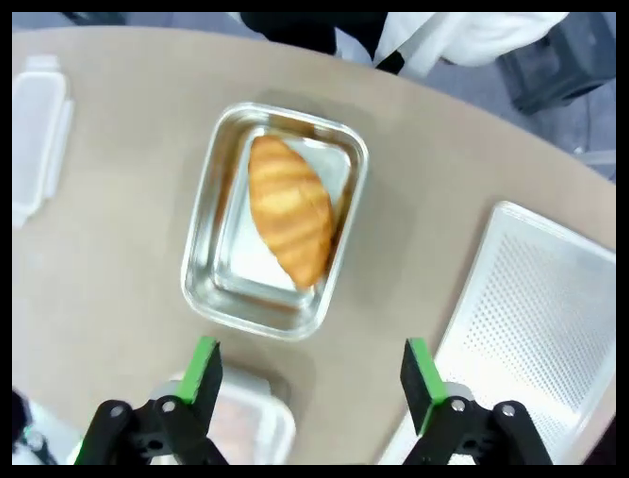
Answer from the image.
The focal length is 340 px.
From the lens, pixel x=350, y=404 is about 35.9 cm away.
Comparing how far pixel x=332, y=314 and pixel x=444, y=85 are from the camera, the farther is pixel x=444, y=85.
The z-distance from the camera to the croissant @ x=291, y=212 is 27.3 cm.
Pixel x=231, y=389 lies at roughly 29.6 cm from the camera.
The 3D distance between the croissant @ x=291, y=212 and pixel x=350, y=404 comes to 23.1 cm.
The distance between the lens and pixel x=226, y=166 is 29.4 cm.
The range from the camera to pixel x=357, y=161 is 26.6 cm.
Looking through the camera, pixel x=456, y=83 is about 109.2 cm away.
